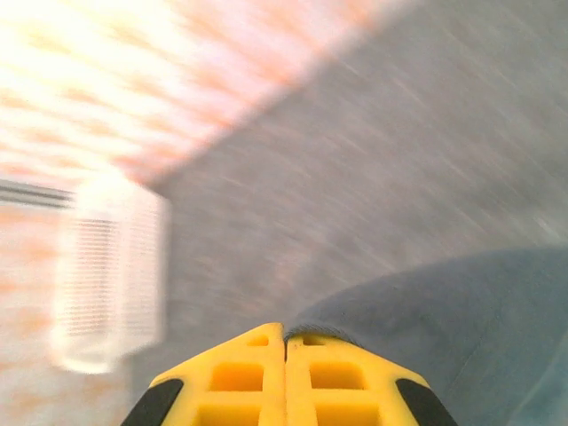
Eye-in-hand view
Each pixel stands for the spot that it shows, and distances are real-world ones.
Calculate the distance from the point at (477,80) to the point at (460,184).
4.2 inches
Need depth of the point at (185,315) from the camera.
23.5 inches
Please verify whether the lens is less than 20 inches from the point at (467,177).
yep
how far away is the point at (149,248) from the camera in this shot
25.2 inches
